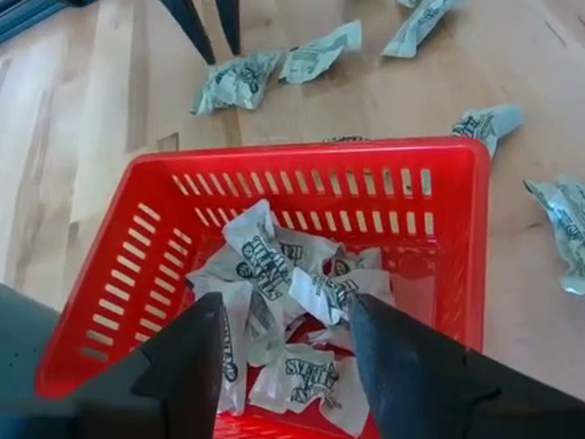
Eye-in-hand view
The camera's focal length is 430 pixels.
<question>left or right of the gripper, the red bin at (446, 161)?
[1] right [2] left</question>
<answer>[1] right</answer>
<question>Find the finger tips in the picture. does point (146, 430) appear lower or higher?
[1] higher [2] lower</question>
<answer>[2] lower</answer>
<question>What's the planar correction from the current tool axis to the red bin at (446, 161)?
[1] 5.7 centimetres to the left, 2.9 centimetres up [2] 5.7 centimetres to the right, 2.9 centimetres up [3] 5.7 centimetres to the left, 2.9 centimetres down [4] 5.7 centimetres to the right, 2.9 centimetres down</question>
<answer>[2] 5.7 centimetres to the right, 2.9 centimetres up</answer>
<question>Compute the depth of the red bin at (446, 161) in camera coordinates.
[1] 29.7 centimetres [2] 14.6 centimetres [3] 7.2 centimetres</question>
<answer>[2] 14.6 centimetres</answer>
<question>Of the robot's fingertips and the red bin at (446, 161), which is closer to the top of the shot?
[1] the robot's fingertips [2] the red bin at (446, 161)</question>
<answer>[2] the red bin at (446, 161)</answer>
